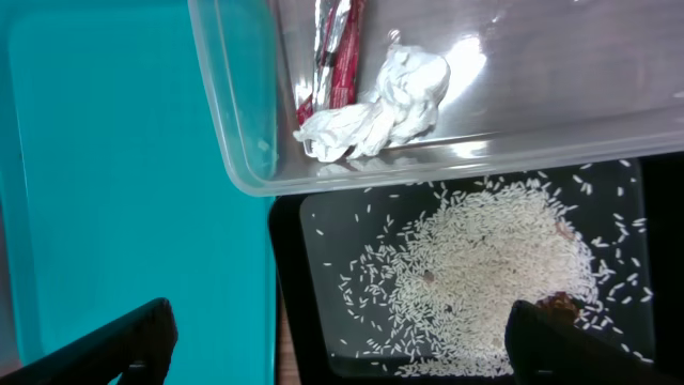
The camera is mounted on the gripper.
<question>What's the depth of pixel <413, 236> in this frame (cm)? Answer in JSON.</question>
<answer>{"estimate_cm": 27.3}</answer>
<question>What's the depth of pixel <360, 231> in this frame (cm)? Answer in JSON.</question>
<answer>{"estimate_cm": 28.3}</answer>
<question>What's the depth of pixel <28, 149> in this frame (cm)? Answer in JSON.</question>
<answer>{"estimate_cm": 35.3}</answer>
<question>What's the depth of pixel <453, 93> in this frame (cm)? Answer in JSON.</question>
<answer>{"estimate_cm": 25.0}</answer>
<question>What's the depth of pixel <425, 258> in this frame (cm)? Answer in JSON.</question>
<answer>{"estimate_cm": 27.3}</answer>
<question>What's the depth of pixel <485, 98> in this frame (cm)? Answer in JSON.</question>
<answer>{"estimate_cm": 24.6}</answer>
